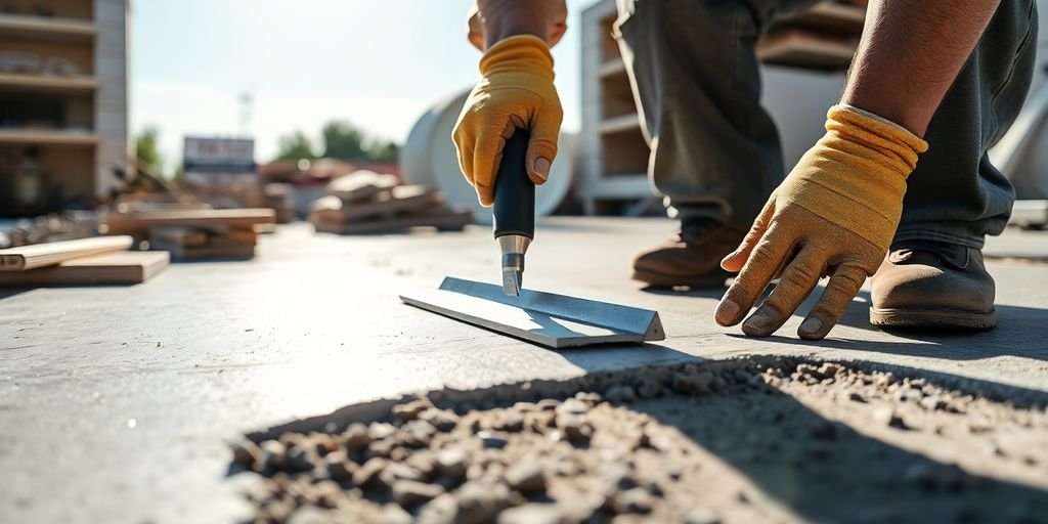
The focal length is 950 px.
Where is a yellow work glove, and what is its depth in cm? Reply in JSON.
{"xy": [823, 225], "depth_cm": 87.9}
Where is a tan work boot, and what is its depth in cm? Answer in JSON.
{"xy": [932, 288], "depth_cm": 94.9}
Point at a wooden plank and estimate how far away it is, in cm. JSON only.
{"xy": [187, 220], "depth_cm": 219.9}
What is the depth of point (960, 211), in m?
1.04
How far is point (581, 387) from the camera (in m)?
0.74
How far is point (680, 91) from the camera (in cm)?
133.6
